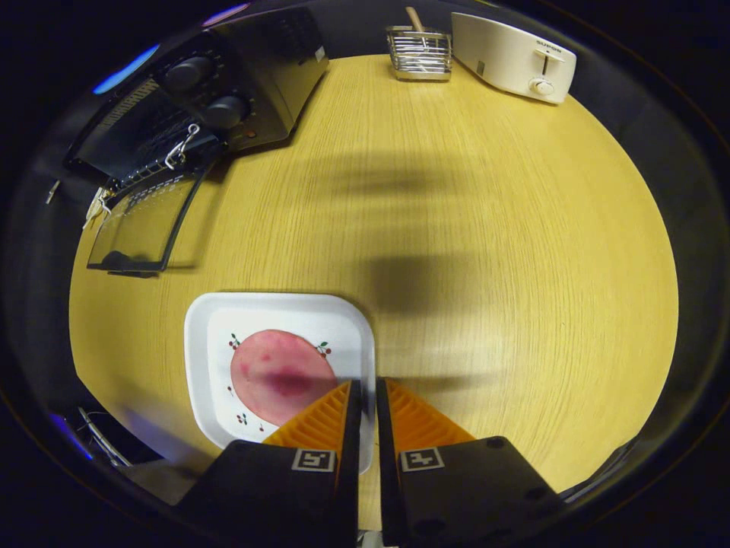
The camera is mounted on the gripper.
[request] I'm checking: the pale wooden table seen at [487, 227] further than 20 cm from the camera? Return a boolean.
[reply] False
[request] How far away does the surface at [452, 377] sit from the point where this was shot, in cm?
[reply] 15.2 cm.
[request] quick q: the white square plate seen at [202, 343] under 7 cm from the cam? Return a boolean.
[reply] False
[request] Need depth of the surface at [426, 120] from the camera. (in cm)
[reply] 18.8 cm.
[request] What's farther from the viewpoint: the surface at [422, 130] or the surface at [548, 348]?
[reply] The surface at [422, 130].
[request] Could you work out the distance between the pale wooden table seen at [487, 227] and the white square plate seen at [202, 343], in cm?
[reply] 25.4 cm.
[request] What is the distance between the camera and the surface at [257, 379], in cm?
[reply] 16.1 cm.
